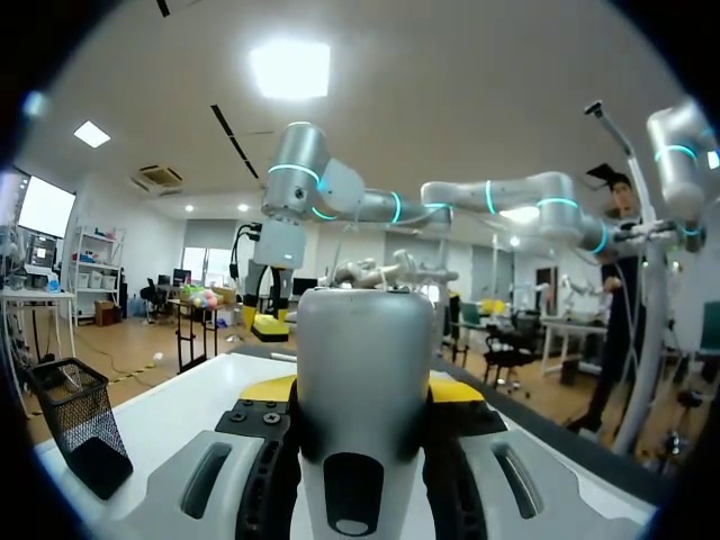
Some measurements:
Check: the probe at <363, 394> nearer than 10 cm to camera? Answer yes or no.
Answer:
yes
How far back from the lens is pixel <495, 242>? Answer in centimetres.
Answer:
464
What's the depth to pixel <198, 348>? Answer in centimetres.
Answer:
241
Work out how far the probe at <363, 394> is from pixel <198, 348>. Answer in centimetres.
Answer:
328
